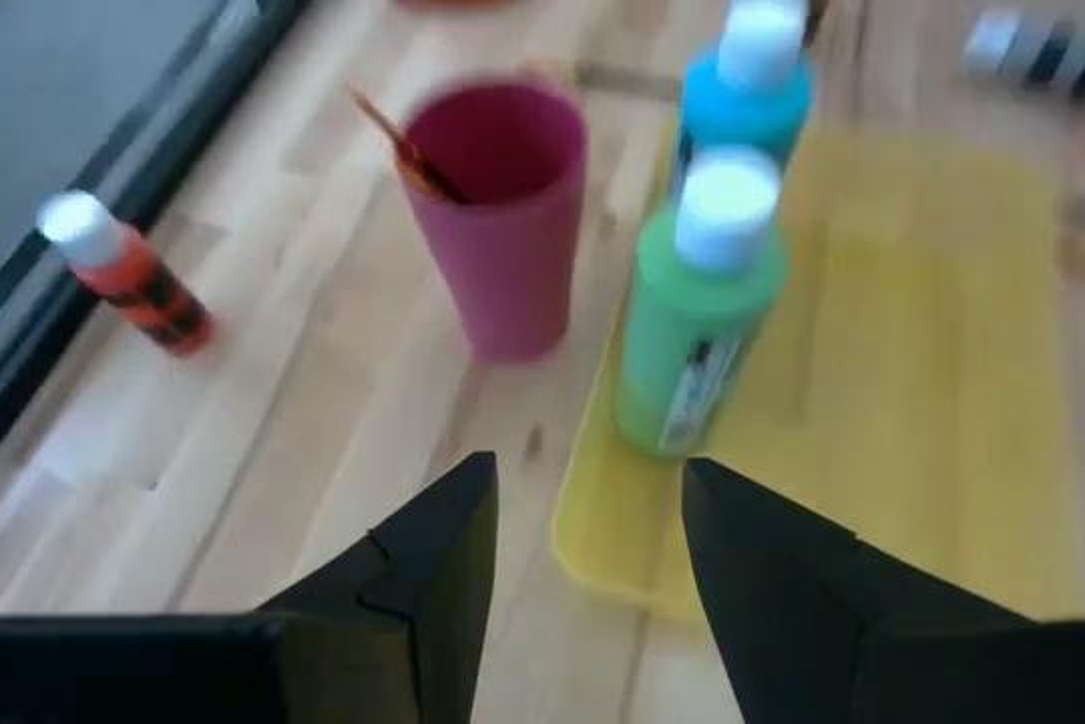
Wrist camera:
Q: is the red bottle @ x=123, y=272 more than 50 mm across
A: Nope
Q: To be at the green bottle @ x=700, y=320, must the red bottle @ x=123, y=272 go farther from the camera or closer to it?
A: closer
Q: how far and which way, in camera directions (left/right, up/down, forward/back), is the light blue bottle @ x=744, y=101 from the green bottle @ x=700, y=320? (in millimetres) Use signs: + is right and down and forward.
A: (+24, -83, +30)
